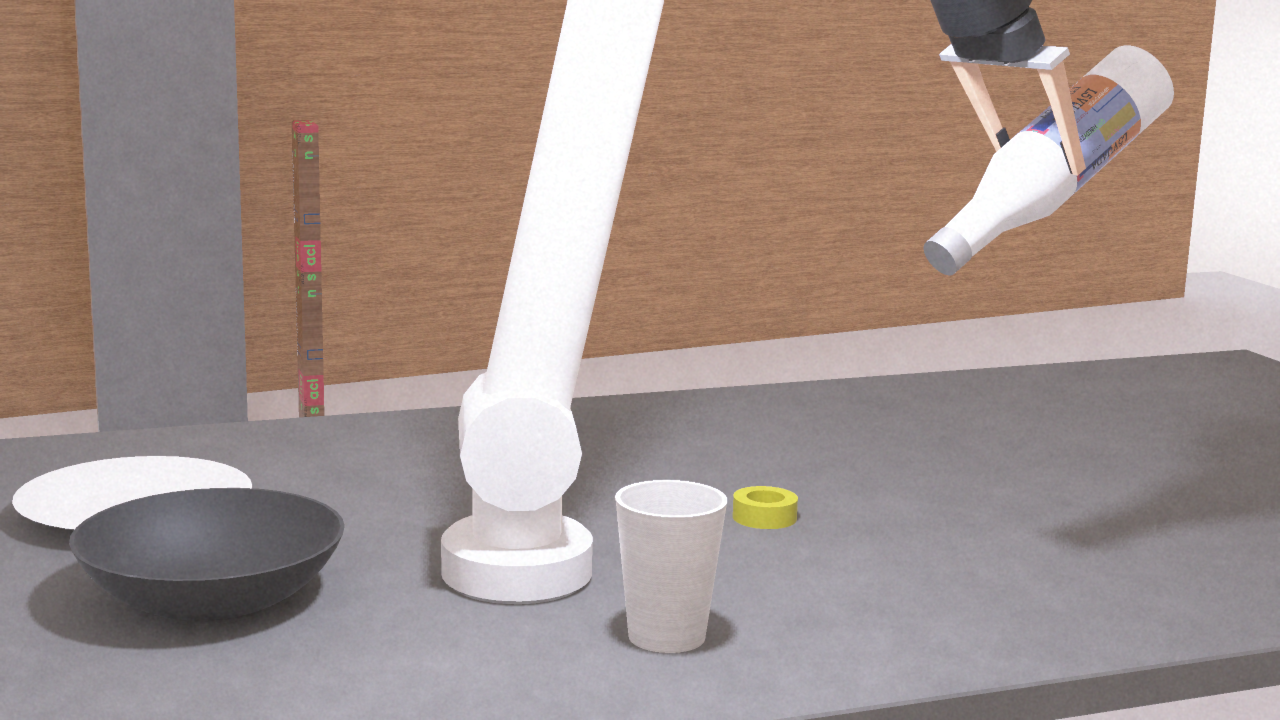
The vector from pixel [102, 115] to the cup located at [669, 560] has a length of 3.4m.
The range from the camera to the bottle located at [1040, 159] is 1.2m.
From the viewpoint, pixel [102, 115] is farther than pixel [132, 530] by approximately 3.0m.
